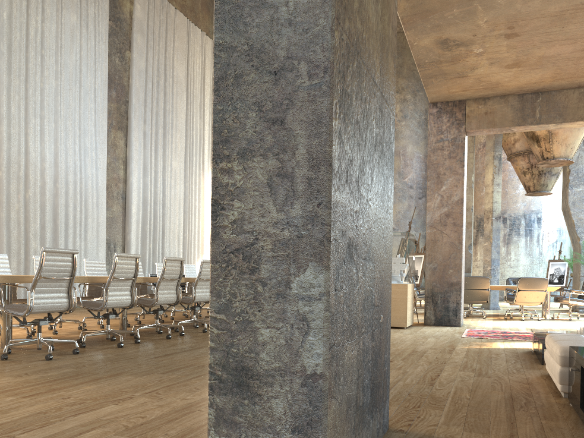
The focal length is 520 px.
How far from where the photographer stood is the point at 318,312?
1.68 meters

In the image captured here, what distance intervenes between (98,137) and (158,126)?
2532 mm

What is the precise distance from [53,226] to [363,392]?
10.8 meters

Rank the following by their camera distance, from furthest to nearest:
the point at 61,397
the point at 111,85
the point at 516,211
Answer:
the point at 516,211, the point at 111,85, the point at 61,397

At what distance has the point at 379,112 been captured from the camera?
8.02 ft

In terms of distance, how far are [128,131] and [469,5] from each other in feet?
33.4

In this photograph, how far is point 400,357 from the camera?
514 cm

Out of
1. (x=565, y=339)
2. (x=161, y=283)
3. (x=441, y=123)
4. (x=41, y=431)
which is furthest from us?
(x=441, y=123)

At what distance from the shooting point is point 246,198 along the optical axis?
71.7 inches

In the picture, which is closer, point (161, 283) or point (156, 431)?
point (156, 431)

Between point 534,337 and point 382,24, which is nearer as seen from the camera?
point 382,24

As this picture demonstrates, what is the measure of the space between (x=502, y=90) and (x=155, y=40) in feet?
33.2

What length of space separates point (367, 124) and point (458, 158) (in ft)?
24.1

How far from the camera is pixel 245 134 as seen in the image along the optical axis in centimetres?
185

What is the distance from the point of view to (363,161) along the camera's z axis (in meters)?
2.14

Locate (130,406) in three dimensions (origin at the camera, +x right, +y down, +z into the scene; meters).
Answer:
(-0.97, 1.11, 3.01)

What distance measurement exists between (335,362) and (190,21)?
1696 cm

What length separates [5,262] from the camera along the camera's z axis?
21.3 ft

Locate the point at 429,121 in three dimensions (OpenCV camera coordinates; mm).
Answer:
(2377, -1665, 9332)

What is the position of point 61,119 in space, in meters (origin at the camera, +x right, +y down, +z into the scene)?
(-5.06, -2.16, 11.85)

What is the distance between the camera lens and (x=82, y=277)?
5.41m

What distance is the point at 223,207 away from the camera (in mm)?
1851

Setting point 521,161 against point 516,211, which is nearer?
point 521,161
